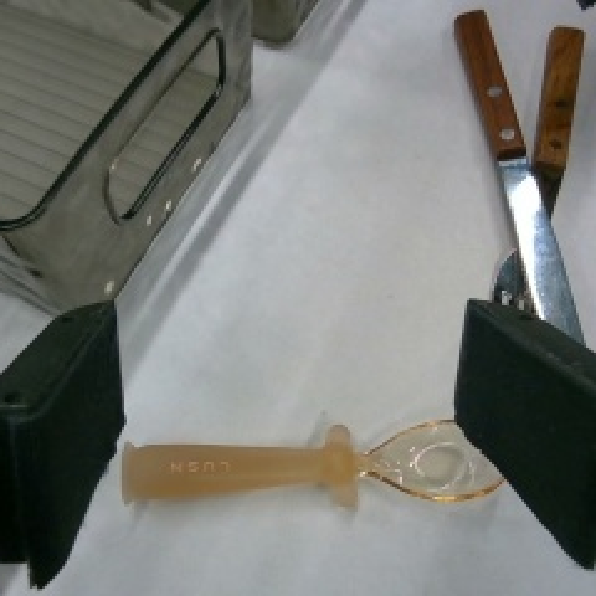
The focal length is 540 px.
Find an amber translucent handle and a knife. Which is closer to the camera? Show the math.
Amber translucent handle: at (170, 470), depth ≈ 17.7 cm
Knife: at (550, 294), depth ≈ 21.1 cm
Comparison: 17.7 < 21.1
Answer: amber translucent handle
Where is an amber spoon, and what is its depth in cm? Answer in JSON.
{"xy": [425, 460], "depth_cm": 19.1}
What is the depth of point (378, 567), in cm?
17.7
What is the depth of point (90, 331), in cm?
8.5
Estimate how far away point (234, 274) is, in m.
0.23
